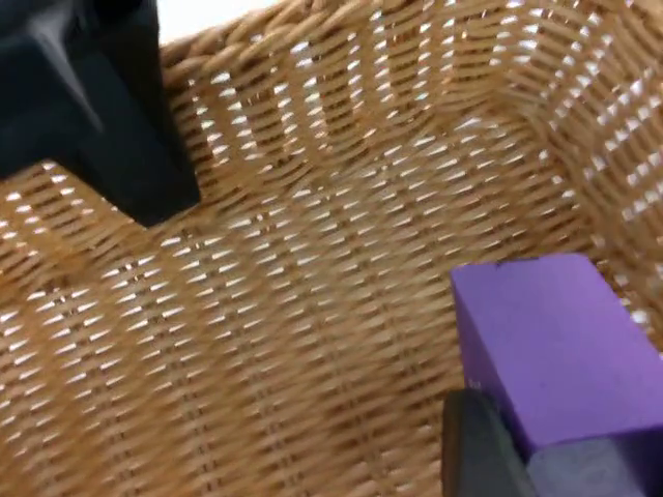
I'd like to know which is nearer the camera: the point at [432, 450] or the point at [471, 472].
the point at [471, 472]
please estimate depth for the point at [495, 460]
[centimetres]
approximately 8.9 cm
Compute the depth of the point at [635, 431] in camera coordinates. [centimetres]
approximately 10.5 cm
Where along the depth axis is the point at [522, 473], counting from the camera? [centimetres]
approximately 8.6 cm
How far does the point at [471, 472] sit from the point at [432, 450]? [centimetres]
approximately 14.2 cm
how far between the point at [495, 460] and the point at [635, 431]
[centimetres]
approximately 3.1 cm
